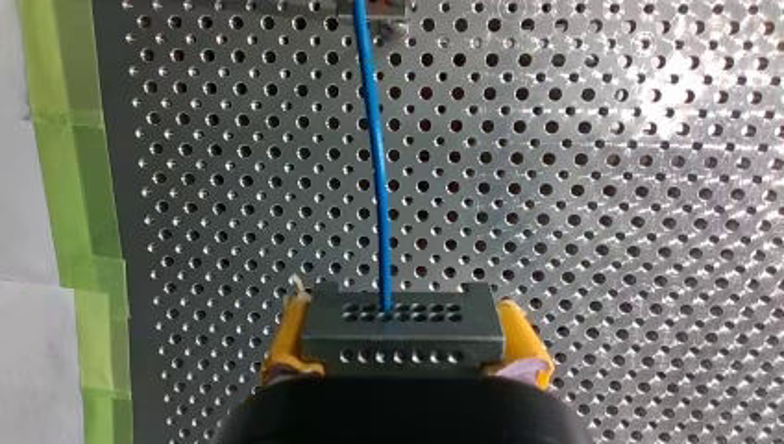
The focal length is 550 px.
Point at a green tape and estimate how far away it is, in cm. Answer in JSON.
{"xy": [67, 113], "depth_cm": 37.4}
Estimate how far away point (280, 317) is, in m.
0.40
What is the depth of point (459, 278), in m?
0.39
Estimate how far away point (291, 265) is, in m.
0.39
